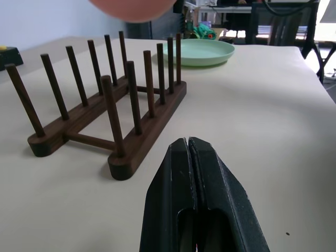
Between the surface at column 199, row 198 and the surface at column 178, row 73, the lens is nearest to the surface at column 199, row 198.
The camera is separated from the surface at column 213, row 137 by 24.9 cm.
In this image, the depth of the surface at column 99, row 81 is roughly 30.2 cm.
